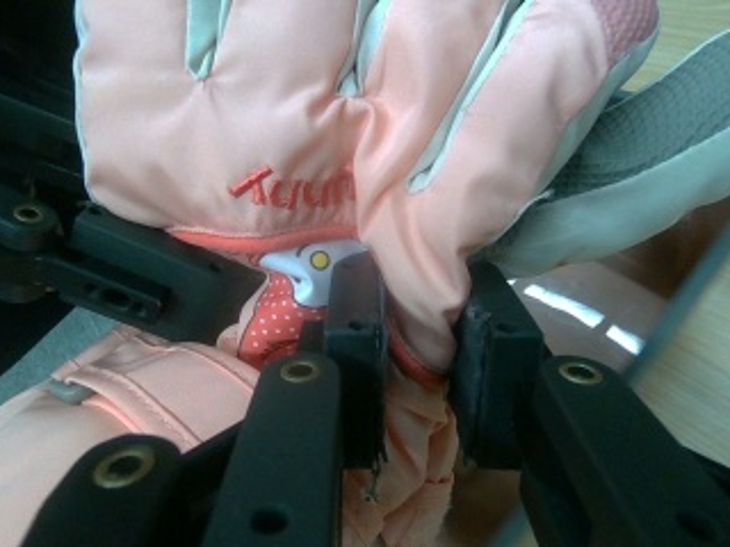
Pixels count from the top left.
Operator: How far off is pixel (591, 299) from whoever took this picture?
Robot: 25.1 cm
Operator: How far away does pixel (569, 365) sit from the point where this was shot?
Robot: 7.1 cm
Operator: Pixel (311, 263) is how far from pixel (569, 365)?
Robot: 5.0 cm
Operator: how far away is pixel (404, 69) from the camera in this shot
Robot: 8.4 cm
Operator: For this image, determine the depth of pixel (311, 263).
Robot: 9.8 cm
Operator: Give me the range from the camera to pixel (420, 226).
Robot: 8.7 cm
